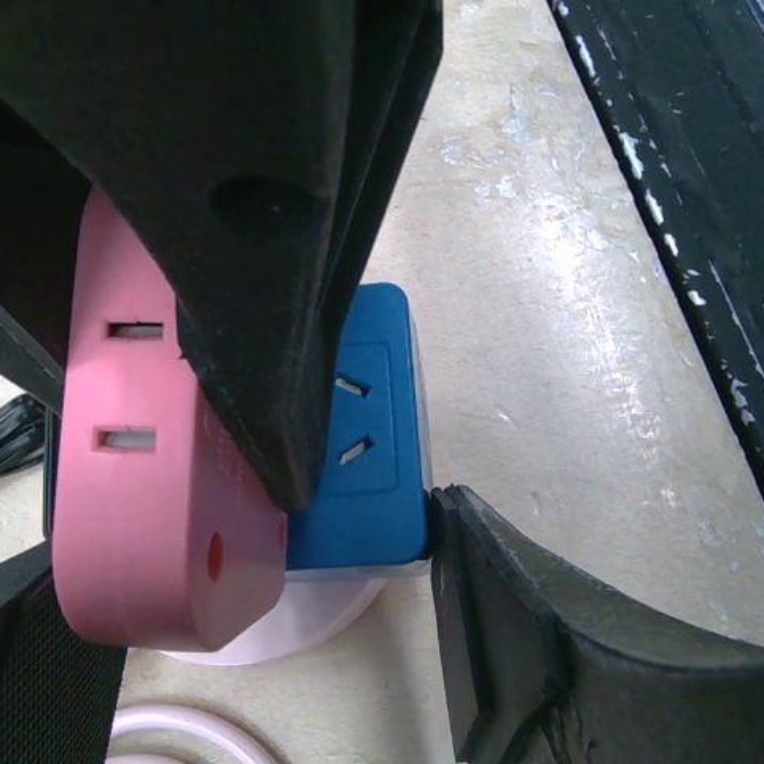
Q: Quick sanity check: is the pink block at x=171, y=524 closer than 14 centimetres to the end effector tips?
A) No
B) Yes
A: B
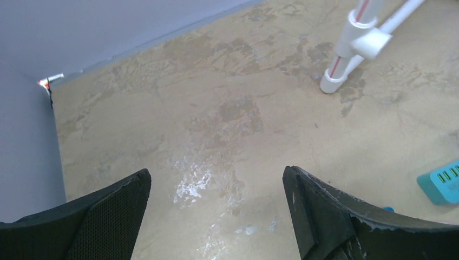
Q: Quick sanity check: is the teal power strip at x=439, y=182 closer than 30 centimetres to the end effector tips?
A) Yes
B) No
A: B
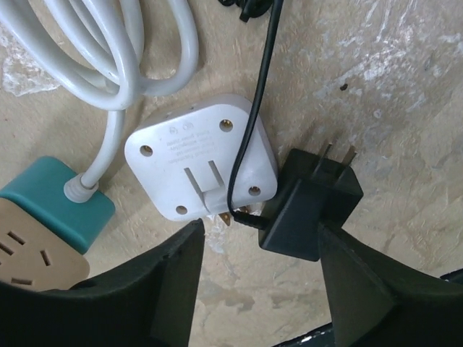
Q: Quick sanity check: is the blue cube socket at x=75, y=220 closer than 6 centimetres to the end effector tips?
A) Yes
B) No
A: B
